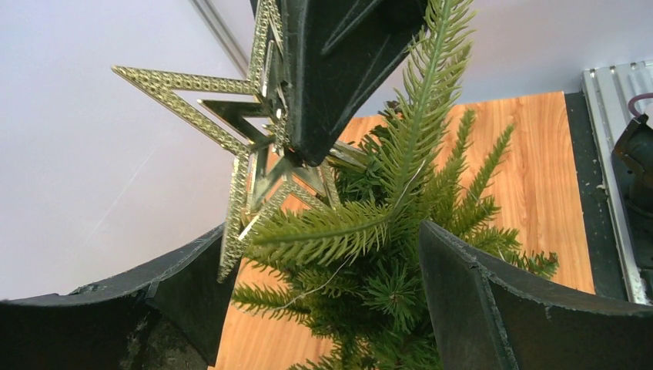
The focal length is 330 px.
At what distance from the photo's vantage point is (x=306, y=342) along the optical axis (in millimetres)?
533

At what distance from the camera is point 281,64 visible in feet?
0.358

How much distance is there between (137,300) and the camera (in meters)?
0.068

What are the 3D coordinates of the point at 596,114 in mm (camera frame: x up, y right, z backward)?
(130, 464, -578)

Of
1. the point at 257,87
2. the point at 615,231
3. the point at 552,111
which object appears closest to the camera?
the point at 257,87

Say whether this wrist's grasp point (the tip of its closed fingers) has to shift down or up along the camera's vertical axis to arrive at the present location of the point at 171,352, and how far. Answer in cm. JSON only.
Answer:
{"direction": "down", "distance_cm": 2.4}

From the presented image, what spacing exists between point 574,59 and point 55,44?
90.6 cm

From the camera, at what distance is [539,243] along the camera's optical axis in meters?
0.484

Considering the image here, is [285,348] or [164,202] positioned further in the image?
[164,202]

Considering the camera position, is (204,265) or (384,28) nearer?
(204,265)

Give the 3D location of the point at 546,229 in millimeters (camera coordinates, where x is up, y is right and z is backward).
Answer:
(-61, 319, -493)

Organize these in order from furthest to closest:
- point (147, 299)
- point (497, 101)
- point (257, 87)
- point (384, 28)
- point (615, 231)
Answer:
point (497, 101) > point (615, 231) > point (384, 28) > point (257, 87) > point (147, 299)

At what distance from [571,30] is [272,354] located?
0.772 m

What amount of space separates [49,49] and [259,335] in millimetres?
565

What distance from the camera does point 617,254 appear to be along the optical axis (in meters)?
0.445

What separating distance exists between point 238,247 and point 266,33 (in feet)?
0.227

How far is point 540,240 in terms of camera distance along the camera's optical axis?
48.7 cm

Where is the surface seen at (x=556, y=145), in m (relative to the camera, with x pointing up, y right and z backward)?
(0.074, 0.388, -0.571)

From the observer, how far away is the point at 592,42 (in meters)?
0.603

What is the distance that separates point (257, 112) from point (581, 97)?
2.403ft

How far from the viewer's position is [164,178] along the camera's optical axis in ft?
2.194

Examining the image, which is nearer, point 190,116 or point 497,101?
point 190,116

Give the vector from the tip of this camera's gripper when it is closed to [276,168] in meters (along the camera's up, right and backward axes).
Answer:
(0.024, -0.016, 0.045)

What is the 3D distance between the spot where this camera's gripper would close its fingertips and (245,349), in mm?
516

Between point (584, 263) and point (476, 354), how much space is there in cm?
46.8

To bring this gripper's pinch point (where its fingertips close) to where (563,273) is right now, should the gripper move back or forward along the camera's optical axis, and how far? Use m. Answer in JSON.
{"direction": "forward", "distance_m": 0.298}

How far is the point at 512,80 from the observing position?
2.289ft
